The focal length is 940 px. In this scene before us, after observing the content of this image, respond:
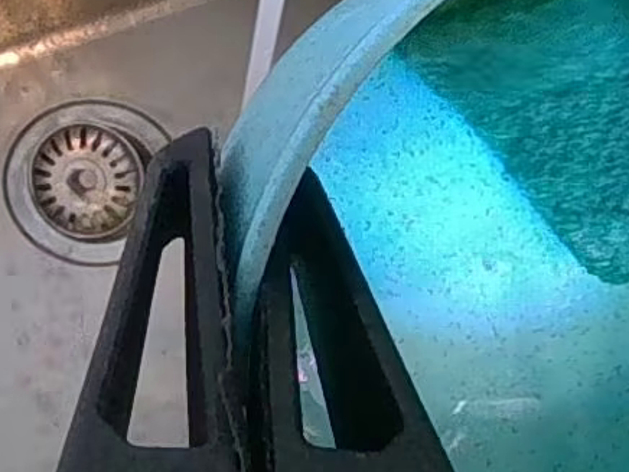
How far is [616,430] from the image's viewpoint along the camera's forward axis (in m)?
0.20

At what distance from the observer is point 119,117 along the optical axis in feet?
2.08

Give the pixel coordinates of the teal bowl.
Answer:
(574, 442)

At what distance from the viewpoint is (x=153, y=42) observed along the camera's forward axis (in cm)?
66.4

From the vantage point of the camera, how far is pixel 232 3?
69.2 cm

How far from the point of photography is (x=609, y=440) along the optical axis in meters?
0.20

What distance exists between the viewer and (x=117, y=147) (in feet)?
2.06
